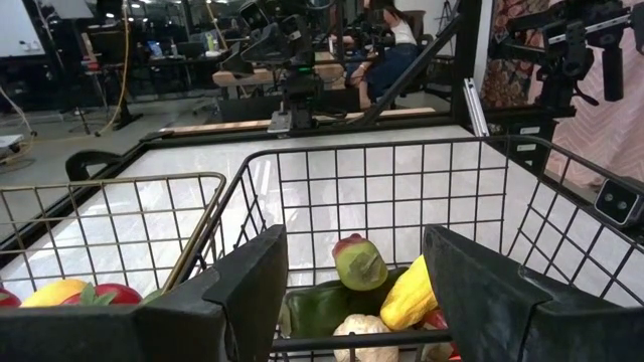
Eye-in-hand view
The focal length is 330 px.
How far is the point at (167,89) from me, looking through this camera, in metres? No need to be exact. 4.4 meters.
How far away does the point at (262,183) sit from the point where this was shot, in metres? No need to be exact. 0.5 meters.
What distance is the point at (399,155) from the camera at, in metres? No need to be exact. 0.6 meters.
